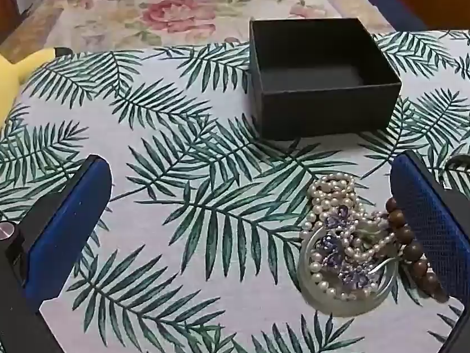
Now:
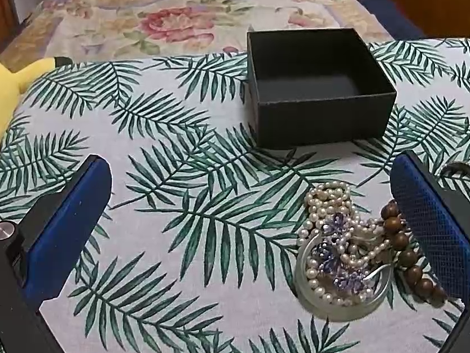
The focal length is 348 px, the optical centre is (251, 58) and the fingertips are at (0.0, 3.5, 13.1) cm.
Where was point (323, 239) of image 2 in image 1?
[327, 232]
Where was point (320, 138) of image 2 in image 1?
[324, 129]
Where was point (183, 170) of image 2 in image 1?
[184, 161]
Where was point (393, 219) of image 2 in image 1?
[398, 212]
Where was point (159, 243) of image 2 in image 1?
[160, 235]
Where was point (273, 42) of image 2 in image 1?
[276, 31]
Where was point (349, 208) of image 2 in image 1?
[353, 201]
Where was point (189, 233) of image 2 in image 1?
[191, 225]
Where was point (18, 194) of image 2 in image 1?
[17, 185]
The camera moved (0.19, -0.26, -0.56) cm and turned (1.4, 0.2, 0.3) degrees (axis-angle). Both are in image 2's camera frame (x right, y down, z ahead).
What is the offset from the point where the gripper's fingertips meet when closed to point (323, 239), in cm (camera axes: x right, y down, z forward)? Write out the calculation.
Same point in image 1: (327, 232)
Lens distortion: too large to triangulate
Depth by eye ~ 21.4 cm
Right of the camera ~ 5.0 cm
Down from the camera ~ 12.5 cm
From the fingertips = (right, down, depth) - fingertips = (5.0, 12.5, 21.4) - (0.0, 3.5, 13.1) = (5.0, 9.0, 8.3) cm
Would closing now pinch that exact spot? no
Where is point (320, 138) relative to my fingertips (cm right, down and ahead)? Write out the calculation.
Same point in image 1: (324, 129)
Lens distortion: small
With the camera's turn undone = (324, 129) rotated by (-1.4, -0.2, -0.3) degrees = (324, 137)
Disparity in x = 324 - 320 = 4 px, too small to triangulate
Depth by eye ~ 31.3 cm
Right of the camera ~ 6.4 cm
Down from the camera ~ 7.4 cm
From the fingertips = (right, down, depth) - fingertips = (6.4, 7.4, 31.3) - (0.0, 3.5, 13.1) = (6.4, 3.9, 18.2) cm
Would closing now pinch that exact spot? no
